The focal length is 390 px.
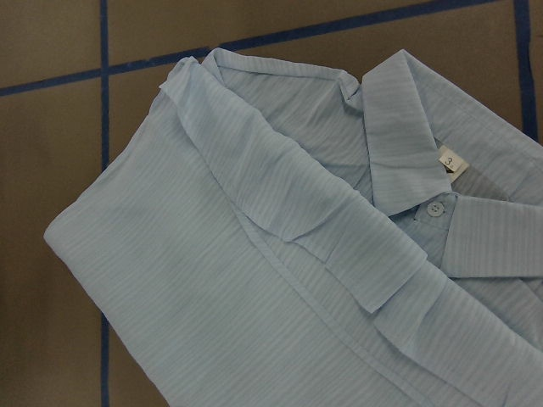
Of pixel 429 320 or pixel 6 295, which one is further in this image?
pixel 6 295

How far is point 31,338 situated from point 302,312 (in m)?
0.314

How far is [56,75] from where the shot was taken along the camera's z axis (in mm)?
442

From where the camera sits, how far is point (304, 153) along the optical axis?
0.346 meters

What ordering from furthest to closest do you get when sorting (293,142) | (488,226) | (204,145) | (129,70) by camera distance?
(129,70)
(204,145)
(293,142)
(488,226)

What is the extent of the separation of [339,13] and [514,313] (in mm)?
283

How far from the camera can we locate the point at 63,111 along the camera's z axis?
1.431ft

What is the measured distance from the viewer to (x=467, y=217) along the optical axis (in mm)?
305

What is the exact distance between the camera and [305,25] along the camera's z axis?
0.353 meters

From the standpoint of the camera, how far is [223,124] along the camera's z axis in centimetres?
36.8

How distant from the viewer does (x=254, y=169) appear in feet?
1.181

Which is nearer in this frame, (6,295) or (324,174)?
(324,174)

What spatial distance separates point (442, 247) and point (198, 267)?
0.216m

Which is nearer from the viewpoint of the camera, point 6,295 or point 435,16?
point 435,16

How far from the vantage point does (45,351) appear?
1.409ft

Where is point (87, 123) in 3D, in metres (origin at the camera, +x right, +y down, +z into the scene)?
(-0.200, -0.086, 0.425)

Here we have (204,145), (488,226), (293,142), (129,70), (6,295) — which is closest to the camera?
(488,226)

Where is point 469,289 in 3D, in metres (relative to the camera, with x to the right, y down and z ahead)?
(0.153, 0.068, 0.305)

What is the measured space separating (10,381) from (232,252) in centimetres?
31.4

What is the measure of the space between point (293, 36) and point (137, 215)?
230 millimetres

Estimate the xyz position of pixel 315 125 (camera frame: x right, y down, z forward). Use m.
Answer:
(0.037, -0.068, 0.345)

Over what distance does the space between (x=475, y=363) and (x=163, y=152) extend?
327 millimetres

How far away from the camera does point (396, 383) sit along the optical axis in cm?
31.8
